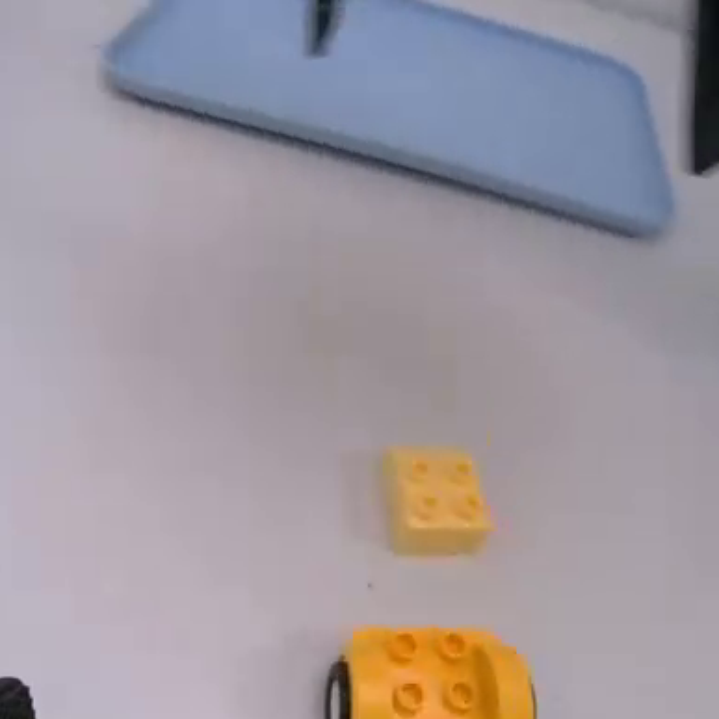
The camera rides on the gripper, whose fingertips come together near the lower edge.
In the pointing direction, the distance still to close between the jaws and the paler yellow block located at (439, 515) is 16 cm.
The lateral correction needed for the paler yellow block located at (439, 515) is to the right.
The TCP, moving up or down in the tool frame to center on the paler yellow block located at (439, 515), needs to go 7 cm down.
